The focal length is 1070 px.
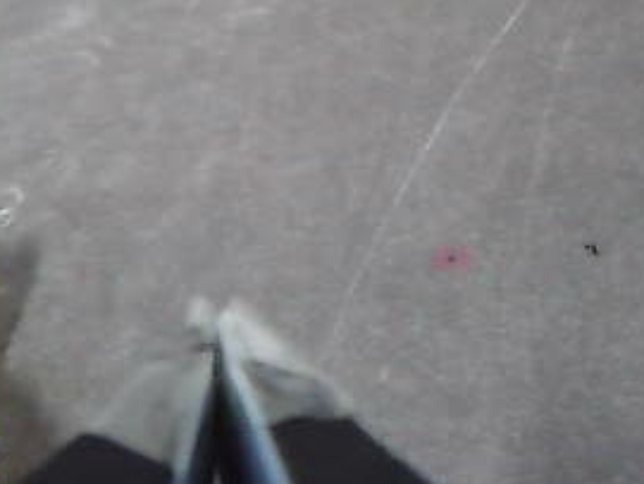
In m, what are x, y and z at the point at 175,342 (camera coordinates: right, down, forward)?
(-0.041, 0.028, 0.303)

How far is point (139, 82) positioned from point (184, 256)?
0.364ft

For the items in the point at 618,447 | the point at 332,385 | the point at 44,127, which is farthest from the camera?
the point at 44,127

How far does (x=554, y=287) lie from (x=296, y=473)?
0.21 meters

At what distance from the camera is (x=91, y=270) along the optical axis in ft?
1.09

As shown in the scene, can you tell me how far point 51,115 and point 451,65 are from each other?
15.4 centimetres

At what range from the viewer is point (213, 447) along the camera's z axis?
0.12 m

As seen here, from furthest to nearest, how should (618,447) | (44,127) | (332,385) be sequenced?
(44,127) > (332,385) > (618,447)

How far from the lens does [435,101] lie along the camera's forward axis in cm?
36.3

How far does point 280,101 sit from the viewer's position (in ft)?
1.25

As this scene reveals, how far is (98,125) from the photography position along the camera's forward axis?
396 millimetres

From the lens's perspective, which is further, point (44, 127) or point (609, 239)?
point (44, 127)

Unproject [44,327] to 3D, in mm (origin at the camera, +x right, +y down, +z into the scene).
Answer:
(-83, 26, 318)

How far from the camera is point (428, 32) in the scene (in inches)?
15.58

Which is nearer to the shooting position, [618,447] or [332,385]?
[618,447]

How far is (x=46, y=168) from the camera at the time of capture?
38.1 centimetres

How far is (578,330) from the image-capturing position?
279 mm

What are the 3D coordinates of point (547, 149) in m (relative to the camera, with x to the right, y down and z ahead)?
(0.068, -0.029, 0.333)

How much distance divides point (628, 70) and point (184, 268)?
0.511 ft

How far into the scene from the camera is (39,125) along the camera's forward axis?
40.5 cm

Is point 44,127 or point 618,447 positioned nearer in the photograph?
point 618,447

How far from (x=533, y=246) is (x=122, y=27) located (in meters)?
0.23

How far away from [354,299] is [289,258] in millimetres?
27
